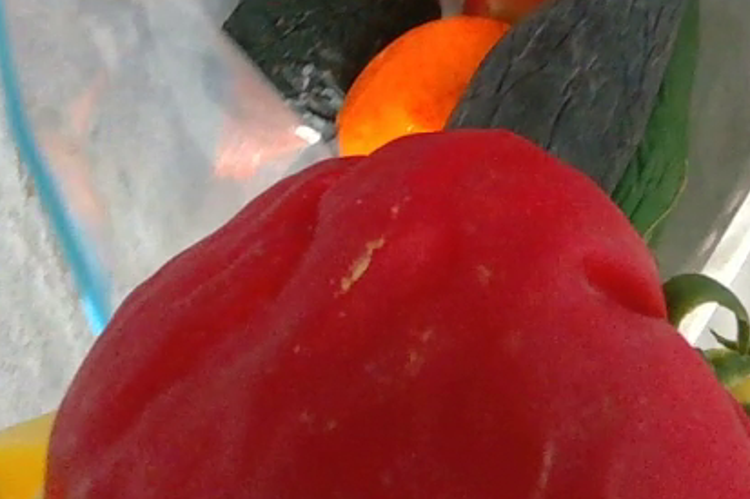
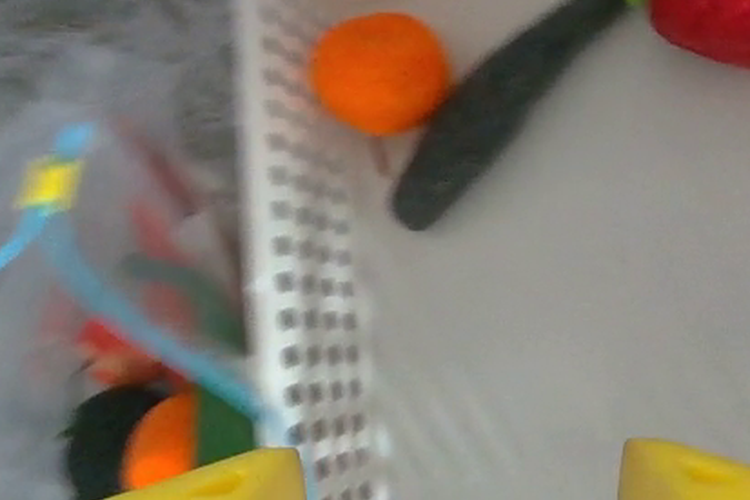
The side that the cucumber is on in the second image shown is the right.
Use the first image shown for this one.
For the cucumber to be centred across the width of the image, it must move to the left.
